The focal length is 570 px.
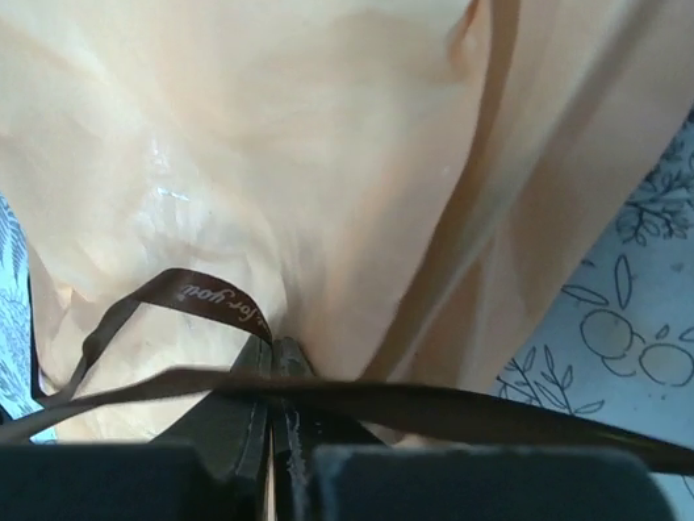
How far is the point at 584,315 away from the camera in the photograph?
0.113 m

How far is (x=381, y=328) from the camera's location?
0.121 m

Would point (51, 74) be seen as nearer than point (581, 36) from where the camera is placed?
No

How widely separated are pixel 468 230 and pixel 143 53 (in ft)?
0.291

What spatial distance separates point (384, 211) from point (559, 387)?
50 millimetres

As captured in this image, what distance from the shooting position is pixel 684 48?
89 millimetres

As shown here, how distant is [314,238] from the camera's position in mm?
128

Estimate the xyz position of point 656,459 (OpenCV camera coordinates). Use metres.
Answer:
(0.055, 0.036, 0.108)

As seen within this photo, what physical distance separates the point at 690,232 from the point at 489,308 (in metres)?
0.036

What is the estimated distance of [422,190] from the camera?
11.1 centimetres

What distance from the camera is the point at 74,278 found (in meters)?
0.165

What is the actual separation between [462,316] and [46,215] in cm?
12.2

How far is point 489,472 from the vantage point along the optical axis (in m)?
0.033

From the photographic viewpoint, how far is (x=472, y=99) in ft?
0.344

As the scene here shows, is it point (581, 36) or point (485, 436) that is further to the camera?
point (485, 436)

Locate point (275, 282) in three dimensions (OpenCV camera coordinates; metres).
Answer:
(-0.018, 0.005, 0.136)

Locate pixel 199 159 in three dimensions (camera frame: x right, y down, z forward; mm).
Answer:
(-37, -25, 140)

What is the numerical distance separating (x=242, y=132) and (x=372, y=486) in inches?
4.39

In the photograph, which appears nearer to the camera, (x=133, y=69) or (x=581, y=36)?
(x=581, y=36)

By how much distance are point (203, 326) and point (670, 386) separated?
0.351 ft

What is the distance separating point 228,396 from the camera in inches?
3.82

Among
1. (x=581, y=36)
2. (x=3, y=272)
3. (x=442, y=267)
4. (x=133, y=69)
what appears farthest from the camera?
(x=3, y=272)

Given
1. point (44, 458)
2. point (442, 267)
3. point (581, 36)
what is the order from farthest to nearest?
point (442, 267), point (581, 36), point (44, 458)
